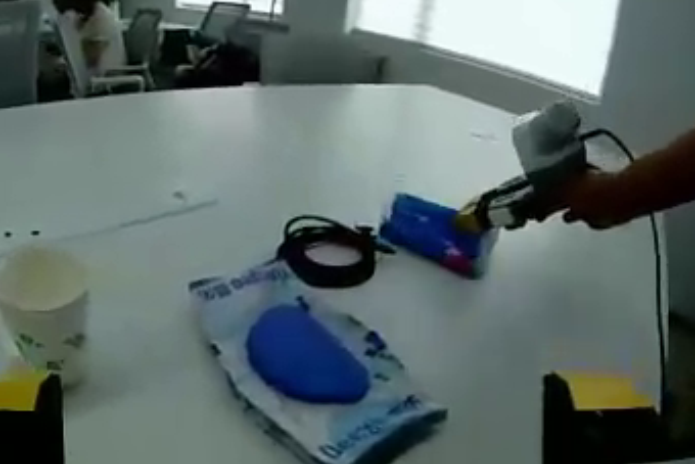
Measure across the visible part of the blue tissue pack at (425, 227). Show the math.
Real size ≈ 12.8 cm
Edges: (389, 211), (490, 257)
Size in the image = √((490 - 389)² + (257 - 211)²) = 111 px
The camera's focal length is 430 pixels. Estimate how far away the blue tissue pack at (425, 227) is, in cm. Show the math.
Depth = focal length · real size / size in the image = 430 · 12.8 / 111 = 49.6 cm
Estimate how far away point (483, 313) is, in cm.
37.9
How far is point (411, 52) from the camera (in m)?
2.464
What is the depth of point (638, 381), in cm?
28.7
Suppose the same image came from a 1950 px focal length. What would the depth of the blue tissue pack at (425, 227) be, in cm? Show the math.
Depth = focal length · real size / size in the image = 1950 · 12.8 / 111 = 224.9 cm
